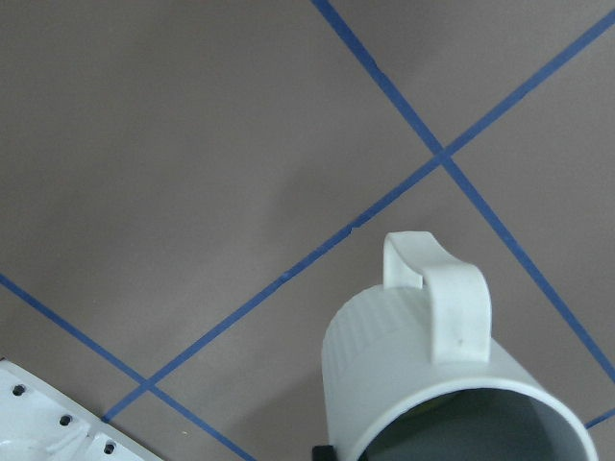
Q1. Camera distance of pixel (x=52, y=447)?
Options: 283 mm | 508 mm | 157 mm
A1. 508 mm

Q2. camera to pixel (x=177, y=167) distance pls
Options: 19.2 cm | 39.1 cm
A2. 39.1 cm

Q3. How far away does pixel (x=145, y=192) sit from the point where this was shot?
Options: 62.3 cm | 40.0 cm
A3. 40.0 cm

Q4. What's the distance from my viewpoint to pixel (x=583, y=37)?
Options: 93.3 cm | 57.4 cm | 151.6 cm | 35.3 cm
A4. 35.3 cm

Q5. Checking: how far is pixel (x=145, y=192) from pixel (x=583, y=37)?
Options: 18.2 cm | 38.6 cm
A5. 38.6 cm

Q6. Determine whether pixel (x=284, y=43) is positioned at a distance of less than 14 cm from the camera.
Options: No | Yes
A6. No

